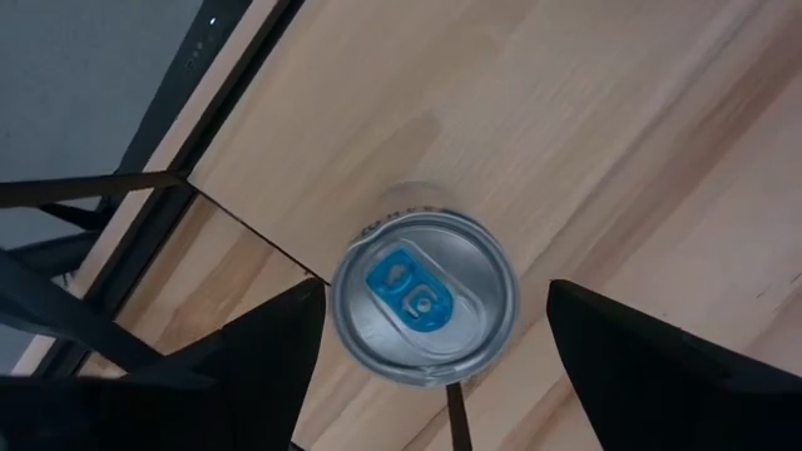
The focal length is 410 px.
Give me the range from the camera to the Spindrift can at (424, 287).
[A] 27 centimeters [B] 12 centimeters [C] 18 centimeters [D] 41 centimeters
[B]
